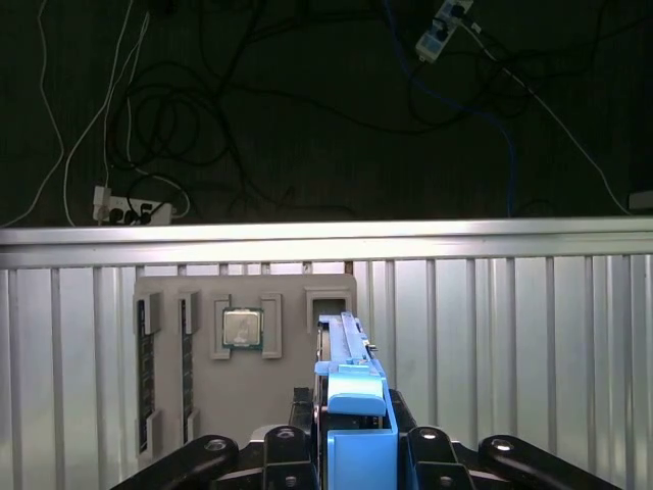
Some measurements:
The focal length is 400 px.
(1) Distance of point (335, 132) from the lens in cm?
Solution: Its depth is about 123 centimetres.
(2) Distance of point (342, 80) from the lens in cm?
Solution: Its depth is about 123 centimetres.
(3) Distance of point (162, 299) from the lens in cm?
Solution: Its depth is about 37 centimetres.
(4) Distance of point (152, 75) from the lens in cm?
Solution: Its depth is about 121 centimetres.
